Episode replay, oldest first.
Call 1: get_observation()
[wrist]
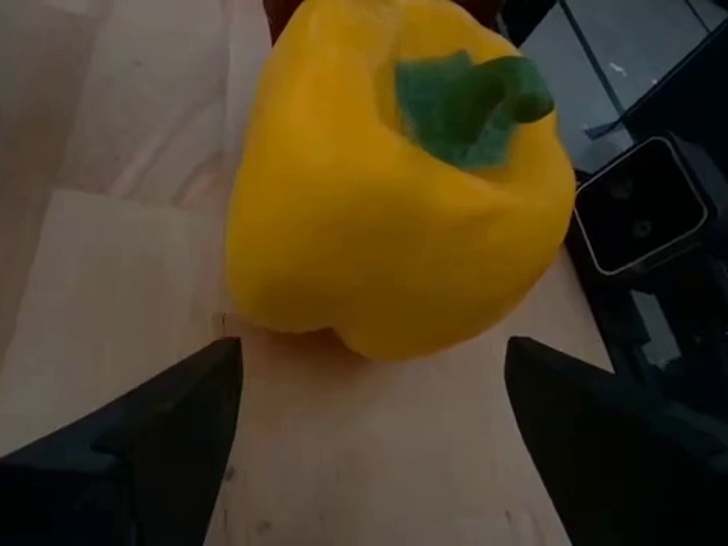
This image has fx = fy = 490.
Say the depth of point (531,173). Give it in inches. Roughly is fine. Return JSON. {"estimate_in": 4}
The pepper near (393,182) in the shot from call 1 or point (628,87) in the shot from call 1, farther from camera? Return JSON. {"estimate": "point (628,87) in the shot from call 1"}
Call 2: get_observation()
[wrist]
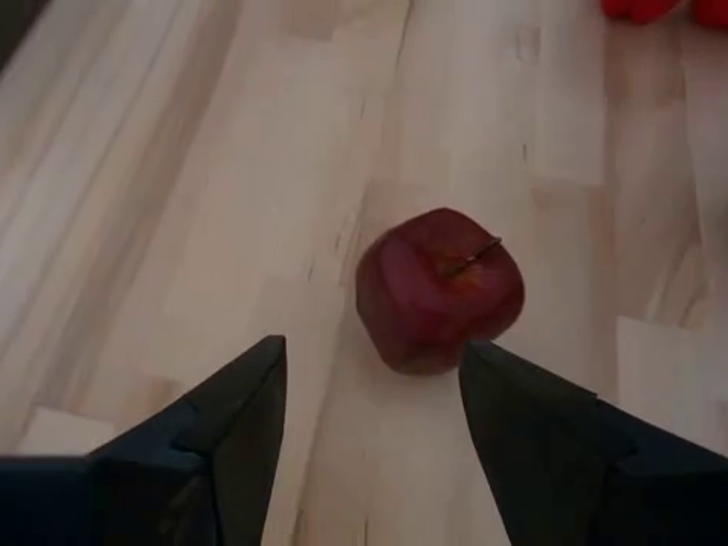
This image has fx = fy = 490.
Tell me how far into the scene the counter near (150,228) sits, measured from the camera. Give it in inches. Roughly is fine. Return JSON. {"estimate_in": 11}
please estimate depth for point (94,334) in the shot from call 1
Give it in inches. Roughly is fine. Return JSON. {"estimate_in": 5}
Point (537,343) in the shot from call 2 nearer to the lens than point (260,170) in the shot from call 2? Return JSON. {"estimate": true}
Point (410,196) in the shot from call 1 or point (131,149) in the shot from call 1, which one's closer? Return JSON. {"estimate": "point (410,196) in the shot from call 1"}
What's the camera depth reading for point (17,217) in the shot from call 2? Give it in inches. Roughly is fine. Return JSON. {"estimate_in": 11}
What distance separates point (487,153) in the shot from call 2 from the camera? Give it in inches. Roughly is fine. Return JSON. {"estimate_in": 12}
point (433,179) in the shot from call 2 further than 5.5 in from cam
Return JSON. {"estimate": true}
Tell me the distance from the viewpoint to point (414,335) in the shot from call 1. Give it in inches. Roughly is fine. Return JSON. {"estimate_in": 5}
